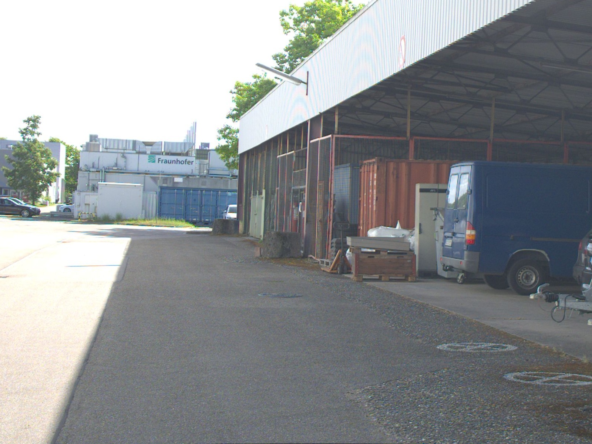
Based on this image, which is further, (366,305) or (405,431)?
(366,305)

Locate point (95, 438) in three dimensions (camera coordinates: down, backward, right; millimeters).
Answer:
(1392, -8229, -1302)

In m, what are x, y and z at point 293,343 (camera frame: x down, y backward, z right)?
(1.32, -13.85, -0.02)

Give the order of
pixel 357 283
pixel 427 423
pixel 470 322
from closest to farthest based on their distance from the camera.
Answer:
pixel 427 423 < pixel 470 322 < pixel 357 283

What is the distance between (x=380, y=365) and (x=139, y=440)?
14.1 ft

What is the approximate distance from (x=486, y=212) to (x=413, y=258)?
3587 mm

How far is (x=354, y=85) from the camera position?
29.0 m

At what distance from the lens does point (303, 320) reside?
54.7 ft

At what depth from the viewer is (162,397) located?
32.7 ft

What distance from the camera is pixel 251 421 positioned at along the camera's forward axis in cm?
896

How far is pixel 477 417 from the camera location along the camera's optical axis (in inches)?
358

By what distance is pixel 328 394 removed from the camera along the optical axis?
1018 cm

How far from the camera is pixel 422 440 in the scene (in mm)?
8262

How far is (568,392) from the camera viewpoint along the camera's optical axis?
10.3 m

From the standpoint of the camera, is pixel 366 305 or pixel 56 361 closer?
pixel 56 361

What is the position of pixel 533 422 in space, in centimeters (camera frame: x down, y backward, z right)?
(138, -879, 164)

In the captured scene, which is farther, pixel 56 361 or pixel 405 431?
pixel 56 361

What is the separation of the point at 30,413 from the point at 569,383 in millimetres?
4693

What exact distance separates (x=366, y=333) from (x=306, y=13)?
59.9 m

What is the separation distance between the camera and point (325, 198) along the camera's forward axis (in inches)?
1390

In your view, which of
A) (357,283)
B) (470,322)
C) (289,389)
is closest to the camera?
(289,389)

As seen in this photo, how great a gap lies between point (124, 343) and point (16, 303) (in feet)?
18.2

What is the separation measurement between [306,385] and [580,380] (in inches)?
97.8
